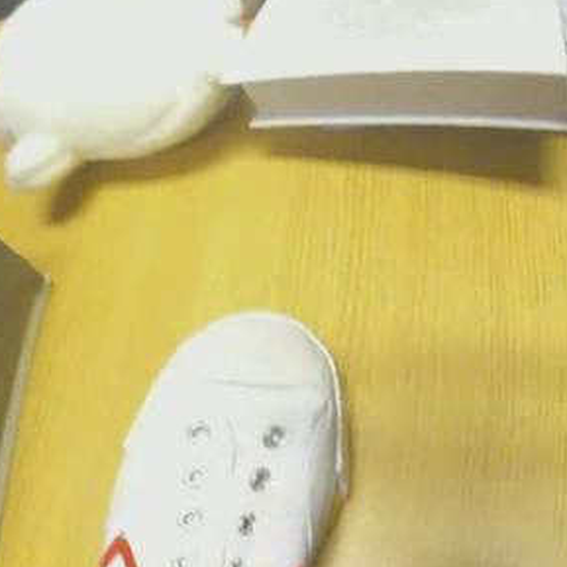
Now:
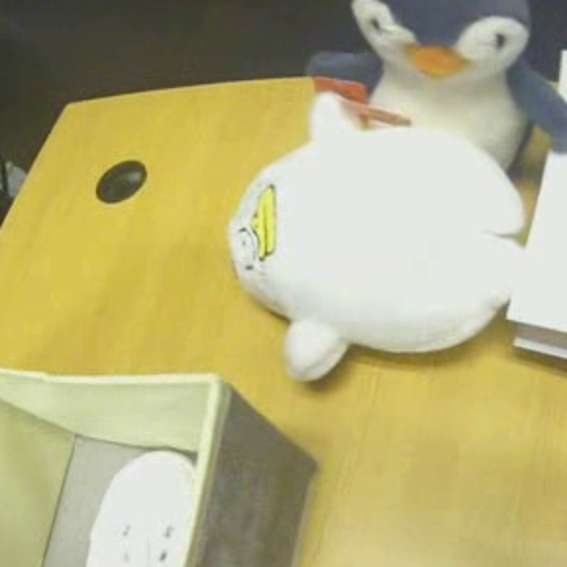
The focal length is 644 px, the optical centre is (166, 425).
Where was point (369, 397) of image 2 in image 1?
[113, 214]
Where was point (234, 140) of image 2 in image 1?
hidden
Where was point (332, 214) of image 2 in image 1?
[40, 30]
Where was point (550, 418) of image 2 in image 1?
[309, 205]
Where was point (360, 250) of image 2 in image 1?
[62, 51]
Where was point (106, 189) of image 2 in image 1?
out of view
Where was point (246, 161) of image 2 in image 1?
hidden
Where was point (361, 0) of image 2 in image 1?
out of view
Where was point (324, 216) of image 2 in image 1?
[34, 34]
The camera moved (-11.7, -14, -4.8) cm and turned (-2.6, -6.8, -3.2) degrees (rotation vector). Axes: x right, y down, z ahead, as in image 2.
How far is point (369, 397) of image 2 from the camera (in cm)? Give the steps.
Same point in image 1: (113, 214)
Lens distortion: too large to triangulate
Estimated depth ~ 41.8 cm
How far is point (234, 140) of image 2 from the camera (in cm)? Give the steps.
Same point in image 1: hidden, so can't triangulate
Estimated depth ~ 56.0 cm
